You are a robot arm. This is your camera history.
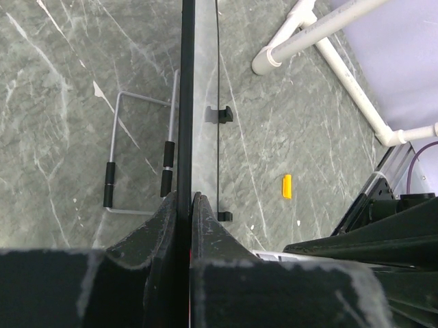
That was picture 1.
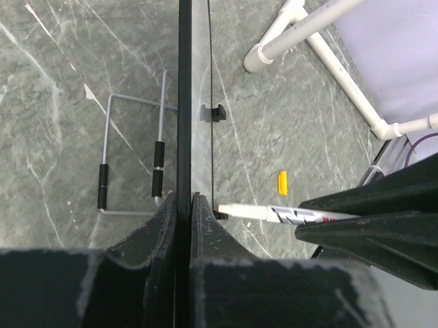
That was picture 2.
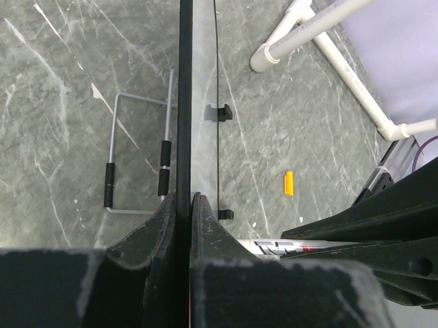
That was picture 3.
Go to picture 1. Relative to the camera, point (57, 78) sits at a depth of 13.1 inches.
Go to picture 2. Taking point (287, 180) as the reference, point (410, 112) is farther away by 9.5 inches.
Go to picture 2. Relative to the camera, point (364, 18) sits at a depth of 28.1 inches.
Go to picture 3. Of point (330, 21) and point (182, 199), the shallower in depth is point (182, 199).
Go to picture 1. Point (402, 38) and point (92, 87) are 27.3 inches apart.
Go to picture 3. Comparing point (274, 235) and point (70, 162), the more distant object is point (274, 235).
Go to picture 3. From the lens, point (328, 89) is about 25.0 inches away.
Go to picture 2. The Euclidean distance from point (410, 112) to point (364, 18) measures 10.4 inches.
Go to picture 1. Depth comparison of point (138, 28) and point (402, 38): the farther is point (402, 38).
